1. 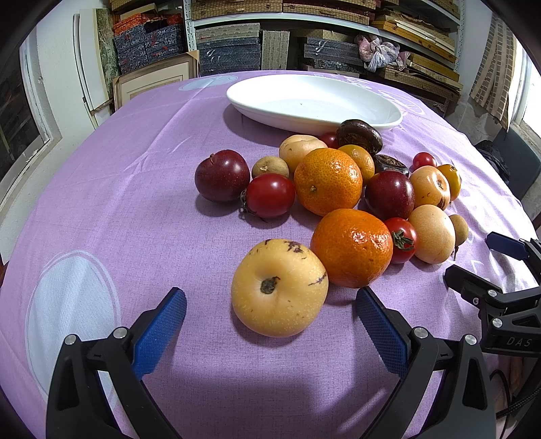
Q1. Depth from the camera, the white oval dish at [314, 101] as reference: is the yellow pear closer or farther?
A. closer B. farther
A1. A

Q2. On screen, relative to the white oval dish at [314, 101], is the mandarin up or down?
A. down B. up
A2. A

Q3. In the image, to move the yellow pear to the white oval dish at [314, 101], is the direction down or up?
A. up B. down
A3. A

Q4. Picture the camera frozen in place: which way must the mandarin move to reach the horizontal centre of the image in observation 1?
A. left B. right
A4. A

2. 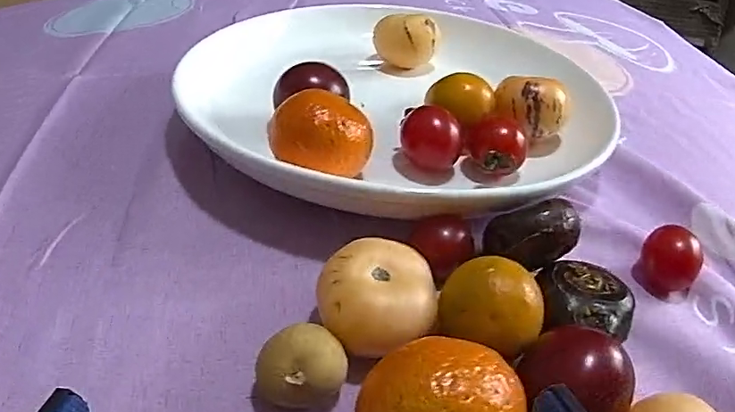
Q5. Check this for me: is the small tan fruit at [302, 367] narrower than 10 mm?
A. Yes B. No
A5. B

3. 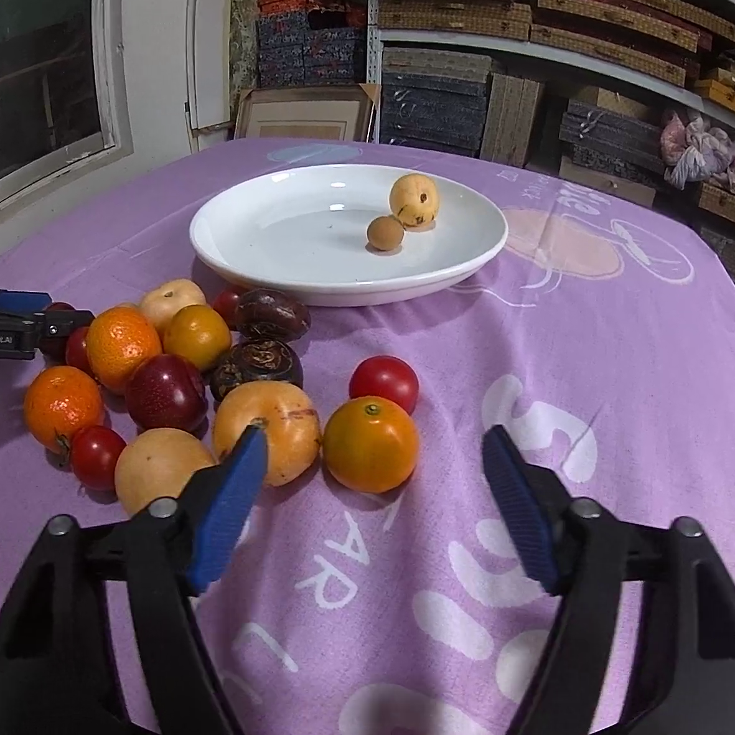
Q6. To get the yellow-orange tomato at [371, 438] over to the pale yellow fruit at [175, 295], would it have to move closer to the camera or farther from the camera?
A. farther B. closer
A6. A

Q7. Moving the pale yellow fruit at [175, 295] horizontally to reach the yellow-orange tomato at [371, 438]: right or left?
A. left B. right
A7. B

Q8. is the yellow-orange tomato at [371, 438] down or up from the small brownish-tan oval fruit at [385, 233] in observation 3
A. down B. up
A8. A

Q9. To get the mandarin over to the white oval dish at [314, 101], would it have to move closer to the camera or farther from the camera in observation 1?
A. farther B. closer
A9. A

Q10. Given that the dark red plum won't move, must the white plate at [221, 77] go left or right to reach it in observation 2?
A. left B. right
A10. B

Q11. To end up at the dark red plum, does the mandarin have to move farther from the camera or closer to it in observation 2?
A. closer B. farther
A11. A

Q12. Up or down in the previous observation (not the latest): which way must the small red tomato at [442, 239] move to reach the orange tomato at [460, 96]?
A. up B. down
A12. A

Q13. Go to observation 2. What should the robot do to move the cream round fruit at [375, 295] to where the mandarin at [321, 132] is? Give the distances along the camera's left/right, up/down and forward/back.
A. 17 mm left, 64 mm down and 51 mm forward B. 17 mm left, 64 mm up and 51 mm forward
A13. B

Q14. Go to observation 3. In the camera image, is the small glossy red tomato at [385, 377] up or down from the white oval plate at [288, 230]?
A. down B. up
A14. A

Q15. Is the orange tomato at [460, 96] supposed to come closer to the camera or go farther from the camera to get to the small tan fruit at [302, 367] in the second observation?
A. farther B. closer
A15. B

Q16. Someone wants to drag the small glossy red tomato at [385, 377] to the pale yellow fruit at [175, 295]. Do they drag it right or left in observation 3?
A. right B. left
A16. B

